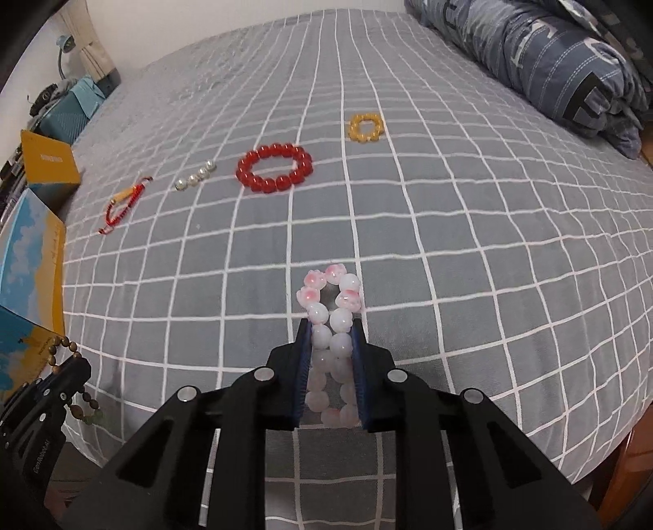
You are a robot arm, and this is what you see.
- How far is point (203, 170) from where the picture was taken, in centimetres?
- Somewhere near 23.4cm.
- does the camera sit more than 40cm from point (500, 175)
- No
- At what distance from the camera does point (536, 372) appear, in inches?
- Estimated at 4.8in.
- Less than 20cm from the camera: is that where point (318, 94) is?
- No
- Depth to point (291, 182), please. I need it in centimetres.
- 21.6cm from the camera.
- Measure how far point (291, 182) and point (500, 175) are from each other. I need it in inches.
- I get 8.3in.
